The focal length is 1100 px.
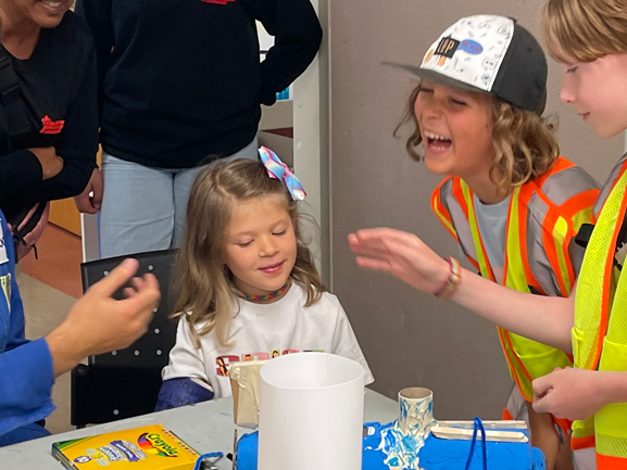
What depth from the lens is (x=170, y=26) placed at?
304 cm

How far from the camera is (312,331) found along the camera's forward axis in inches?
88.1

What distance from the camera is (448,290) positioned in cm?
188

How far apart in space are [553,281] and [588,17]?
1.67 ft

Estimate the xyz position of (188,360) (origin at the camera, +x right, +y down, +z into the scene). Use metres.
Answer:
(-0.24, 0.24, 2.14)

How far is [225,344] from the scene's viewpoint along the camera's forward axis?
7.08 feet

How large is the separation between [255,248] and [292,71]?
47.5 inches

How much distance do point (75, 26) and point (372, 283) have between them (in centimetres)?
116

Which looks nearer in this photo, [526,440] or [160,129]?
[526,440]

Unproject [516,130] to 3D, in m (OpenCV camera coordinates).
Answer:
(0.37, -0.19, 1.97)

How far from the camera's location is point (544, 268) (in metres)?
1.98

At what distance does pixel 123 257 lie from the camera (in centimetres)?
232

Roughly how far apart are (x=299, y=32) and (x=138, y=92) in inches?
20.1

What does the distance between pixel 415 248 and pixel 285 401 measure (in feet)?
2.47

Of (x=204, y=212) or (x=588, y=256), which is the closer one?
(x=588, y=256)

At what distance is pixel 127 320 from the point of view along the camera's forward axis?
1.81 meters

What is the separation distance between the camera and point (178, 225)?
10.5ft

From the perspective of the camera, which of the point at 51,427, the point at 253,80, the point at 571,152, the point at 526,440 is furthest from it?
the point at 51,427

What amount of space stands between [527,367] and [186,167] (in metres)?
1.39

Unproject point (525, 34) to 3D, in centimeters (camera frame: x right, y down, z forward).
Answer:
(39, -37, 203)

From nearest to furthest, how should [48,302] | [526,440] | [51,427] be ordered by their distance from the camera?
[526,440], [51,427], [48,302]

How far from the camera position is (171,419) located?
5.89ft

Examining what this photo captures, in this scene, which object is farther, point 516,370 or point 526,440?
point 516,370
